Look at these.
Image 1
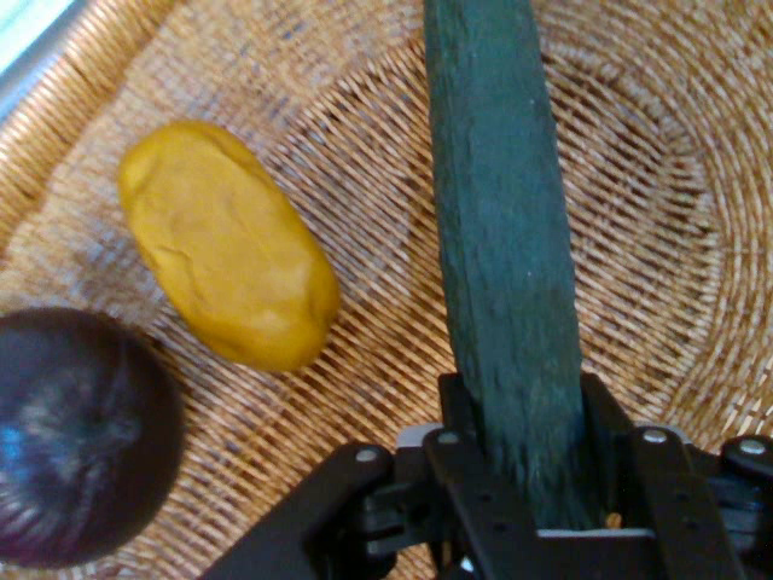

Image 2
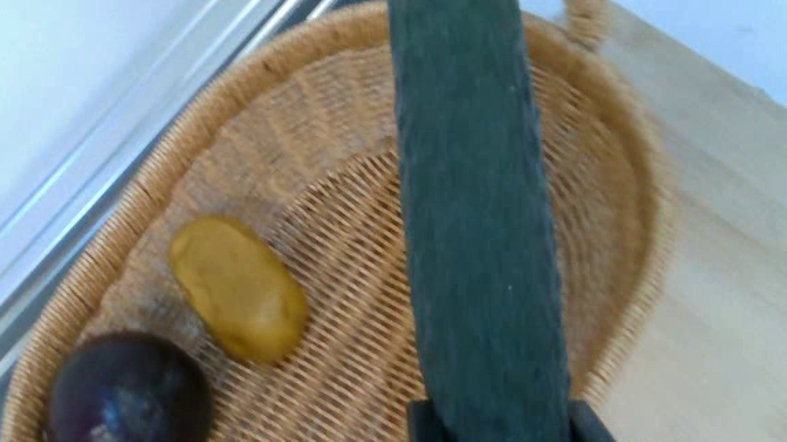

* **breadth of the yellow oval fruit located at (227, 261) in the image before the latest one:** 1.9 inches
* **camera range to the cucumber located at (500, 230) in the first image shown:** 6.3 inches
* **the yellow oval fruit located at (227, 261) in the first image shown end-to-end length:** 3.6 inches
